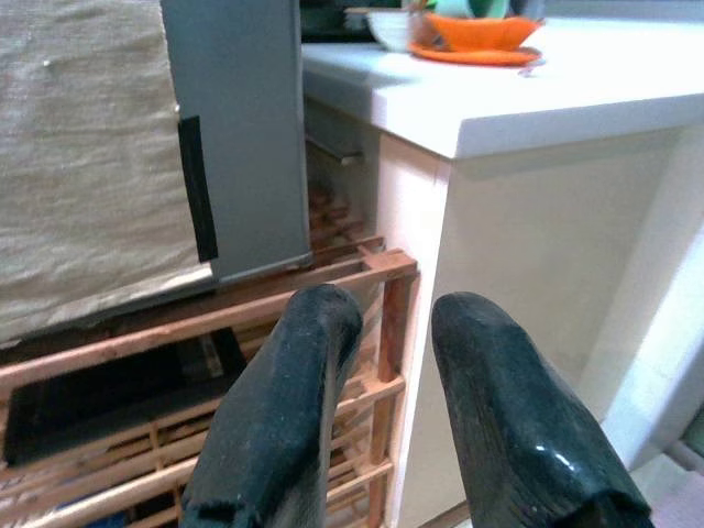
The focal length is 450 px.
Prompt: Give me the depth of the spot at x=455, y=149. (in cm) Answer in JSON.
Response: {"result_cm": 34.7}

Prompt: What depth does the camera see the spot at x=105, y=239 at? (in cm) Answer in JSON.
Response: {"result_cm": 29.5}

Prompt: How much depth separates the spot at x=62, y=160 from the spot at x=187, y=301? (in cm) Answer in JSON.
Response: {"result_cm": 9.6}

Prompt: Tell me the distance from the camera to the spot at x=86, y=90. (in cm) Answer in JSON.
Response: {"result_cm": 25.0}

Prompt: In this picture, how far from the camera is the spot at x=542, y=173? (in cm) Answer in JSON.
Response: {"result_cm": 41.6}

